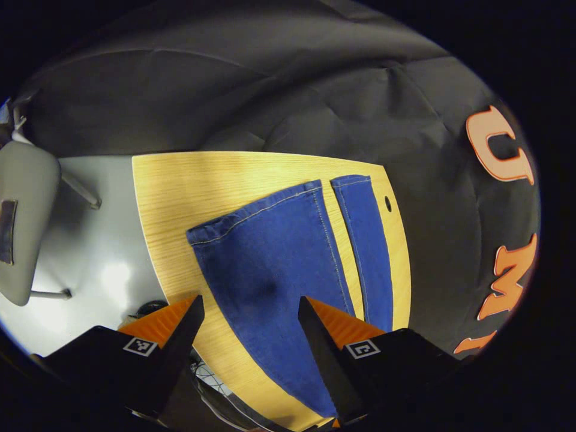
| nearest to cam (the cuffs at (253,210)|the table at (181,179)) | The table. |
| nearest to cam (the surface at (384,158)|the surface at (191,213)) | The surface at (191,213). |
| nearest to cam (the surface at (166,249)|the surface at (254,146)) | The surface at (166,249). |
